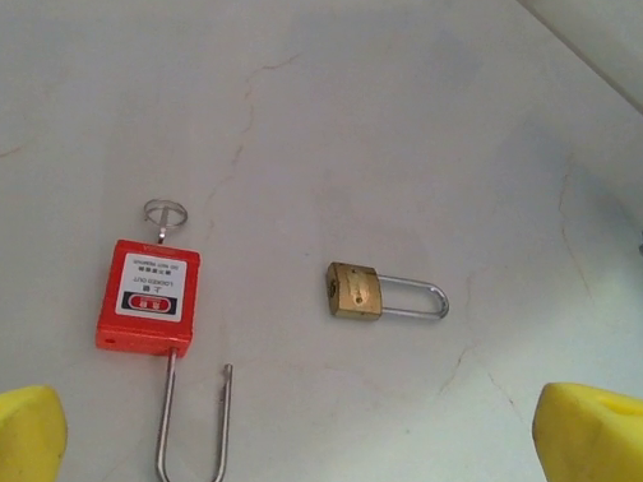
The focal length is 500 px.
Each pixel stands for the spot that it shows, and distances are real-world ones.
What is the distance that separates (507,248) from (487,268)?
31 millimetres

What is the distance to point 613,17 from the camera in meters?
0.65

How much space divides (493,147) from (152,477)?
1.174ft

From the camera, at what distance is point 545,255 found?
14.52 inches

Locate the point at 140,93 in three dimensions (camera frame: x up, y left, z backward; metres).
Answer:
(0.093, 0.114, -0.307)

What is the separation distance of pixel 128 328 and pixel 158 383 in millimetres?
30

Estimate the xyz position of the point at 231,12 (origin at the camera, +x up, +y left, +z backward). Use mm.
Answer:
(187, 73, -398)

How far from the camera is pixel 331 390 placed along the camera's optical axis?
0.24 meters

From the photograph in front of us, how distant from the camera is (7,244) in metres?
0.22

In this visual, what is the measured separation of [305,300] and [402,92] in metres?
0.24

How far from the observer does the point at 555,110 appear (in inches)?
20.28

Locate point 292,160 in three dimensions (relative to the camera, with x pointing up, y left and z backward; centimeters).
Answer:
(5.3, 1.9, -32.4)

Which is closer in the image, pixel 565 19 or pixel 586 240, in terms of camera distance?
pixel 586 240

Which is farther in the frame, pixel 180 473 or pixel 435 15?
pixel 435 15

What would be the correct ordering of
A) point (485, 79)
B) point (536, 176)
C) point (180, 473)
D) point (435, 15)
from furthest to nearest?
1. point (435, 15)
2. point (485, 79)
3. point (536, 176)
4. point (180, 473)

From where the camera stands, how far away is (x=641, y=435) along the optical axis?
73mm

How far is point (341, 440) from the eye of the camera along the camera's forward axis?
231 millimetres

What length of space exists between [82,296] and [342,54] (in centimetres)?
30.3

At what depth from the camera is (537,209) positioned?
0.40m

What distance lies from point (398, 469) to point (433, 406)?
40mm

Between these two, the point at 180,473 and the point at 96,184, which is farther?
the point at 96,184

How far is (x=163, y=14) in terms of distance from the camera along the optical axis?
14.26 inches

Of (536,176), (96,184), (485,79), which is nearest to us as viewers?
(96,184)
